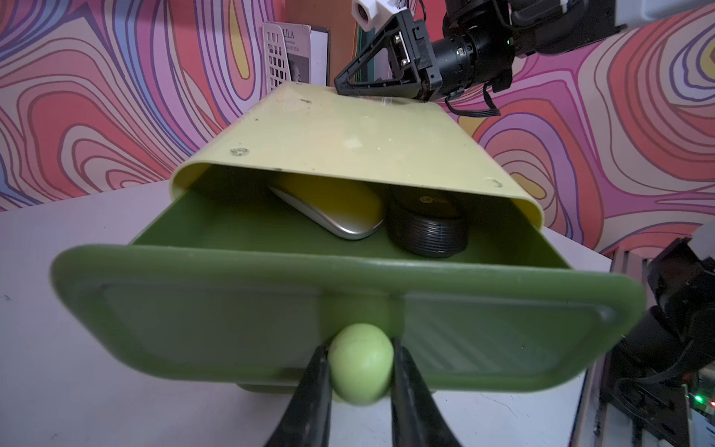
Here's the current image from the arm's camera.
[request] From where the camera sits, does the surface at (430, 230) lie nearer than the surface at (340, 172)? Yes or no?
[reply] no
[request] From where the camera sits, does the surface at (334, 145) lie nearer than the surface at (134, 322)? Yes or no?
[reply] no
[request] From where the camera sits, does the surface at (116, 142) lie nearer than the surface at (433, 69)? Yes or no?
[reply] no
